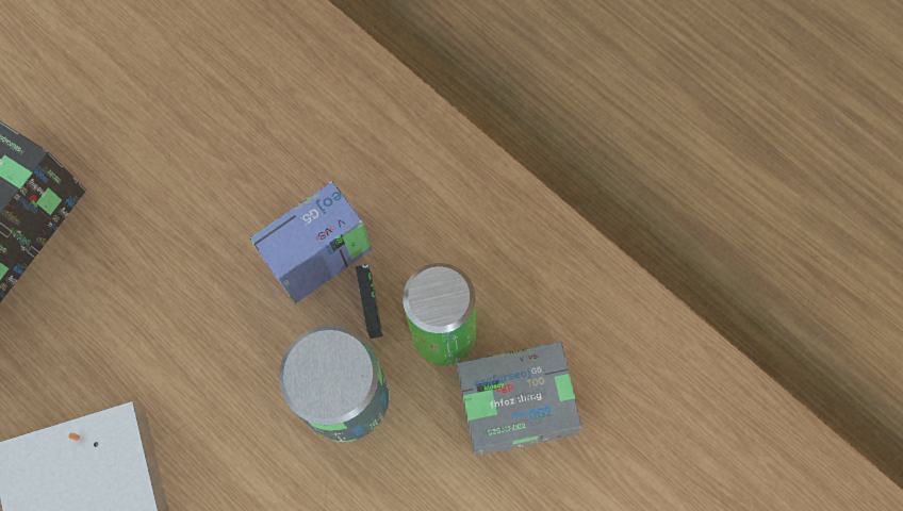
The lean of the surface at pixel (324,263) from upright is 0 deg.
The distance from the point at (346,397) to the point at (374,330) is 11cm.
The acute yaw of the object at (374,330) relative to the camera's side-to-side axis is 79 deg.
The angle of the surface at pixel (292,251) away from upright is 90 deg.
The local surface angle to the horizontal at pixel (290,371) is 1 deg.
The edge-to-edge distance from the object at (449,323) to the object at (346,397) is 3cm.
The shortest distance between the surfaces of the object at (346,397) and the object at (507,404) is 6cm.
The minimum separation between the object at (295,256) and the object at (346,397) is 5cm.
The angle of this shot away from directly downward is 16 deg.
